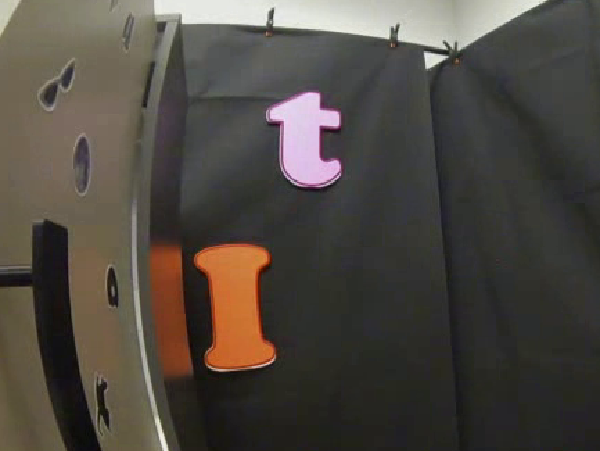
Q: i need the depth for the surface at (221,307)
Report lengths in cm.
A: Roughly 105.9 centimeters.
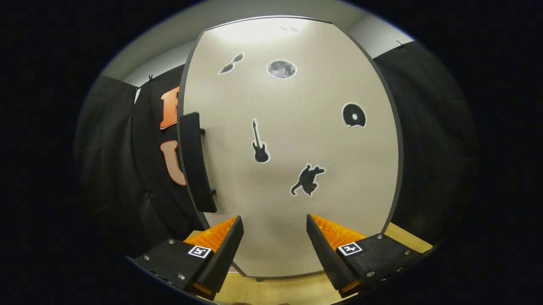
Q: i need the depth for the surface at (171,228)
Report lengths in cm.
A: Roughly 72.7 centimeters.
